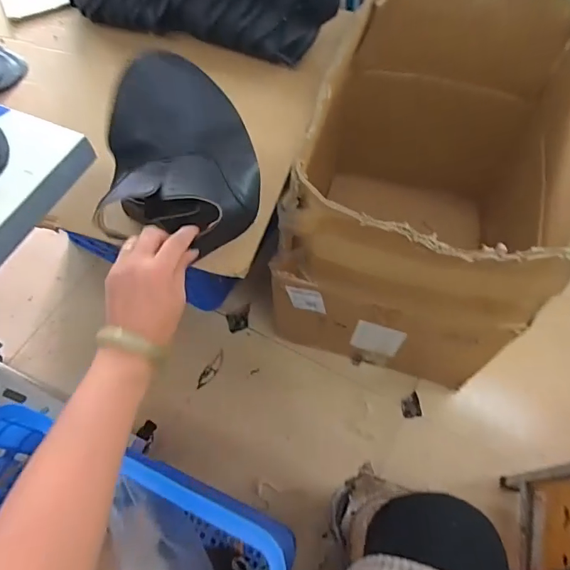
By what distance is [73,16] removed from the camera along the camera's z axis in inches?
36.04

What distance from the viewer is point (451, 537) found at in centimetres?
39.4

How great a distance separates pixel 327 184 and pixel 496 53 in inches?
22.90

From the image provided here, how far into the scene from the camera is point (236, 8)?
744 mm

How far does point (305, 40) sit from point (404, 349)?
27.62 inches

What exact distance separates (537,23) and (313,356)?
2.981 ft

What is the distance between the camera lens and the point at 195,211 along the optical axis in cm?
46.2

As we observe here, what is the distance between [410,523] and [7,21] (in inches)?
45.70

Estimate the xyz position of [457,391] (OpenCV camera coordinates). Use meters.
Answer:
(0.431, 0.264, 1.080)

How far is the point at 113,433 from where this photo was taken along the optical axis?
1.152ft

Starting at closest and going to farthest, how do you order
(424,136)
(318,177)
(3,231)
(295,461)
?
(3,231) < (295,461) < (424,136) < (318,177)

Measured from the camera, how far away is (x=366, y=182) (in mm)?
1377

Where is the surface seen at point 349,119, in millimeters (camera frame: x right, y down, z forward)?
(197, -500, 1300)

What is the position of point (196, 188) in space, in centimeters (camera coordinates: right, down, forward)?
(-9.3, -10.2, 45.8)

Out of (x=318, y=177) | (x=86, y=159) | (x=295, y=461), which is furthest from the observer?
(x=318, y=177)

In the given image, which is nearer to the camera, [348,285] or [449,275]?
[449,275]

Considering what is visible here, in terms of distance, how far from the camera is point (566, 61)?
90.8 centimetres

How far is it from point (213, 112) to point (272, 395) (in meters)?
0.78

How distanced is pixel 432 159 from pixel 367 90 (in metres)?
0.27

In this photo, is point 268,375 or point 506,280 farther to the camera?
point 268,375

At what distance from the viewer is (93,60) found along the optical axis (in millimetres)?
826

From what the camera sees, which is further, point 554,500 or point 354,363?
point 354,363

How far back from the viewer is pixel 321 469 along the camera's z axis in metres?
1.03
